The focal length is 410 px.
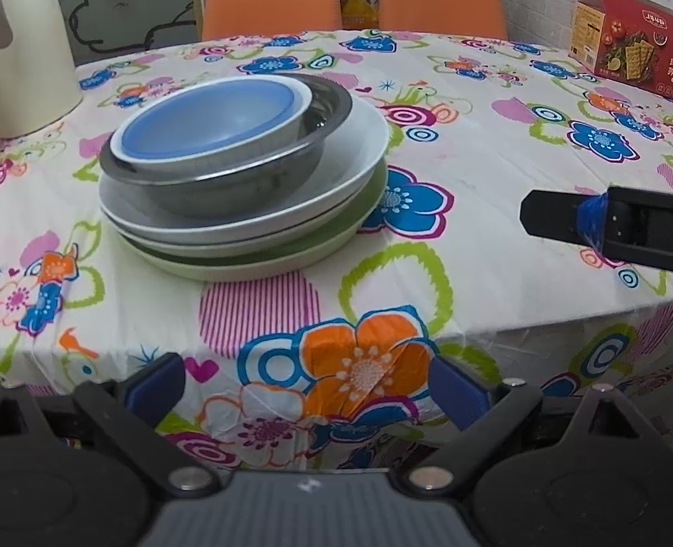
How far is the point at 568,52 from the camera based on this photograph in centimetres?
60.6

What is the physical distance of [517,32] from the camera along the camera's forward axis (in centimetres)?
108.7

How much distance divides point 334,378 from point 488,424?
0.120 m

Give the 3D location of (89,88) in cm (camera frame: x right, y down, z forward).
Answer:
(-34.5, -25.9, 45.7)

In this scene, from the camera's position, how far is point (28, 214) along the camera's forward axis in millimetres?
255

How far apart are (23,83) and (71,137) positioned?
4.34 inches

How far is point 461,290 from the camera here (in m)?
0.208

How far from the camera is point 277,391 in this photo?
0.191 meters

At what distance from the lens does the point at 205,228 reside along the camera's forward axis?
0.175m

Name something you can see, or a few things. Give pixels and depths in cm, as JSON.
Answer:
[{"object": "red cracker box", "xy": [636, 41], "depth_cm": 45.1}, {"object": "steel bowl", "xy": [245, 179], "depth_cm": 17.9}, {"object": "flowered tablecloth", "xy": [465, 200], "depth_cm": 26.2}, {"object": "cream thermos jug", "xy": [19, 47], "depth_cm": 29.7}, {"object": "green plate", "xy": [278, 261], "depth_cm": 19.6}]

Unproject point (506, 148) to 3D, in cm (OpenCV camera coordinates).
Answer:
(14.6, -10.5, 31.6)

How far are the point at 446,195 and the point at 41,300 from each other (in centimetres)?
26.6

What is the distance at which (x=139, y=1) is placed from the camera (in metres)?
1.211

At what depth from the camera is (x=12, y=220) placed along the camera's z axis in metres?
0.250

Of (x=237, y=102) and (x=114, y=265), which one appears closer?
(x=114, y=265)

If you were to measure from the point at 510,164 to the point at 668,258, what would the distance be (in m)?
0.221

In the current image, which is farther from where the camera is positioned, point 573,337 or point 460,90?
point 460,90

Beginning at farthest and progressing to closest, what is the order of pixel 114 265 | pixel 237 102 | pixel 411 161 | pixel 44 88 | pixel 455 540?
pixel 44 88 → pixel 411 161 → pixel 237 102 → pixel 114 265 → pixel 455 540
